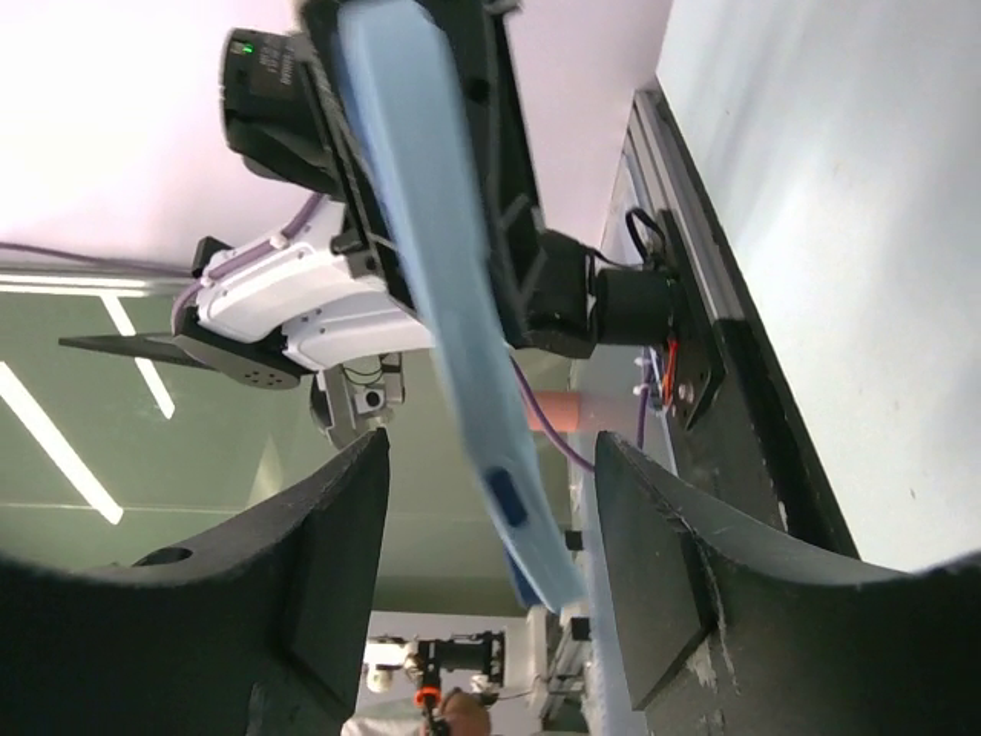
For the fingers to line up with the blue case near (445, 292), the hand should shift 0.8 cm to the left.
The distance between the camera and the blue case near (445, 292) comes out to 10.5 cm.
